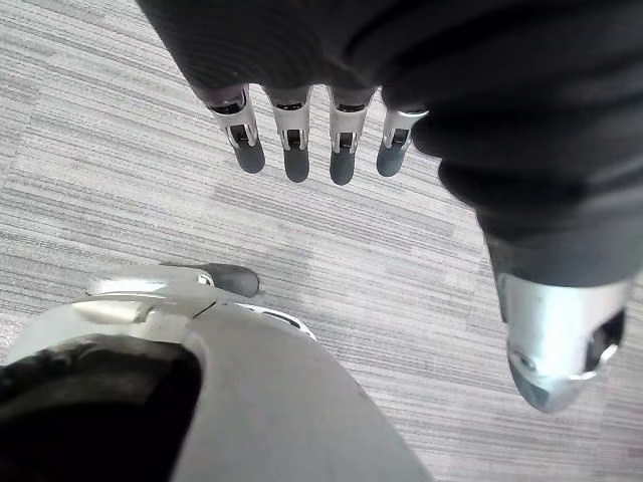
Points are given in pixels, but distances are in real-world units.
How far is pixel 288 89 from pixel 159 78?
0.599 metres

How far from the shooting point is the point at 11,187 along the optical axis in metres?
0.481

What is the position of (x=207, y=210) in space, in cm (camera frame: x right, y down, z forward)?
(-22.3, -7.1, 55.6)

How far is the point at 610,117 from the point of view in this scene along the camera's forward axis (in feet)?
0.162

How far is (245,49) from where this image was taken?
0.071m

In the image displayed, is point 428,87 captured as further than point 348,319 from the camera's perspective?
No

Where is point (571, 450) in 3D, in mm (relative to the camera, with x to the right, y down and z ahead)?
(630, 526, 793)

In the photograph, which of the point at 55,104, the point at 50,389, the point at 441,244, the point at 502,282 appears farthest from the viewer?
the point at 441,244

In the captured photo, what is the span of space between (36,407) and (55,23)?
0.699m

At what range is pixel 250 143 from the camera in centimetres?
14.5

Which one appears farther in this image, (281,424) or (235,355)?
(235,355)

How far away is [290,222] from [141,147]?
0.288 metres

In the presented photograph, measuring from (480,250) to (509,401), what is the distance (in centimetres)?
37.4

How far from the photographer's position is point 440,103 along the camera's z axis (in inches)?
2.45

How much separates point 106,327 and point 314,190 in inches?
18.96

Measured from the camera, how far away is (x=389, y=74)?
0.208 ft

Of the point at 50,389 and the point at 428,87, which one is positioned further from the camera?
the point at 50,389

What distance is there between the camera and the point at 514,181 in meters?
0.063

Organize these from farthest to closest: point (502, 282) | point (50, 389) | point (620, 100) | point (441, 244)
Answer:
point (441, 244)
point (50, 389)
point (502, 282)
point (620, 100)

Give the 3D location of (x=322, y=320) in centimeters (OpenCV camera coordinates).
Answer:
(-1.6, 14.3, 61.0)

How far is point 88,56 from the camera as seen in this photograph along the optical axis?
518 mm

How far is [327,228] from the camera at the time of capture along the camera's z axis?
2.043 ft

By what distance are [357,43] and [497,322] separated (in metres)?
0.824
